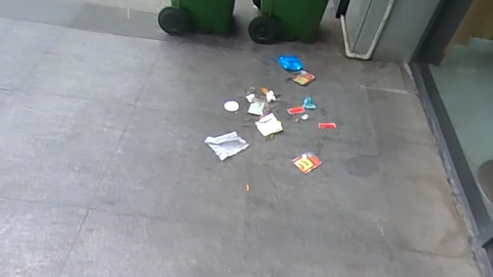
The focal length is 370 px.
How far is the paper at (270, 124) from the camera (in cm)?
175.6
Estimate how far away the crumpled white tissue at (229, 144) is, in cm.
167.2
